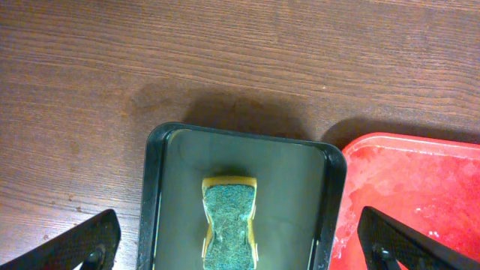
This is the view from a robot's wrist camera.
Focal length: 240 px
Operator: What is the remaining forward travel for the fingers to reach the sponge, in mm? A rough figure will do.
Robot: 97 mm
